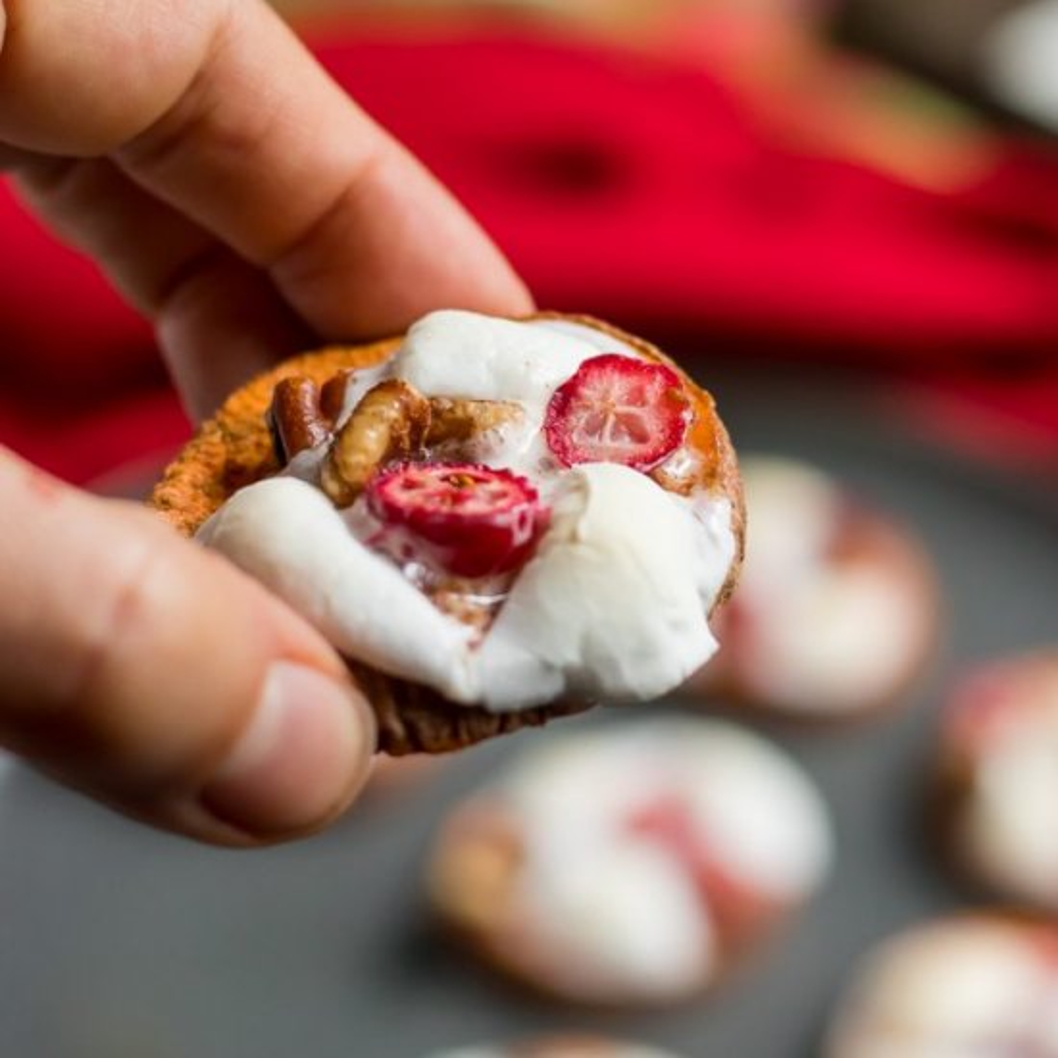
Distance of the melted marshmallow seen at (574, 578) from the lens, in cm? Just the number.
22.1
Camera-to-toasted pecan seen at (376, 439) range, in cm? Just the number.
22.8
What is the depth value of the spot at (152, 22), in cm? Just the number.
25.9
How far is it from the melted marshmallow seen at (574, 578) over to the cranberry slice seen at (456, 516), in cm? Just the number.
1.1
